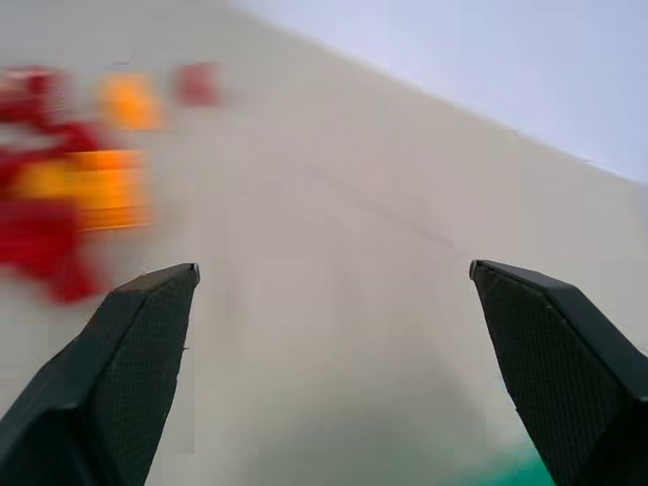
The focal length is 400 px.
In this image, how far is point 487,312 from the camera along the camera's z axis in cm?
9.6

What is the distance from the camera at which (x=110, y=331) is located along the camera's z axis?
0.064 metres

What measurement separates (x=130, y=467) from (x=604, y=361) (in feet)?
0.252

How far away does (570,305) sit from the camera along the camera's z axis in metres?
0.070

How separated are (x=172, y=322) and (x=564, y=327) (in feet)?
0.244

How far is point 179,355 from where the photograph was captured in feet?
0.288

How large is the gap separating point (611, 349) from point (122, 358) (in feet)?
0.251

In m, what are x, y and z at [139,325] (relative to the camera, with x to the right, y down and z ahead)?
(-0.031, 0.015, 0.068)

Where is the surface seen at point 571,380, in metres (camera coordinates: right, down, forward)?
(0.042, 0.023, 0.065)

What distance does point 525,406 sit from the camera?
7.8 cm

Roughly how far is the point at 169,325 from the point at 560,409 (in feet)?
0.245

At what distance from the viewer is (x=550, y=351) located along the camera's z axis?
0.230 ft

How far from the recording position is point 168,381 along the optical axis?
81mm

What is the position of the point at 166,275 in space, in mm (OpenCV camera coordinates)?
(-32, 8, 85)

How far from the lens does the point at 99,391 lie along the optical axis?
0.057 meters

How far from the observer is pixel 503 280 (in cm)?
8.7

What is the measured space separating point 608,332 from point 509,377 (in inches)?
0.97

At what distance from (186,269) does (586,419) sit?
8.3 cm
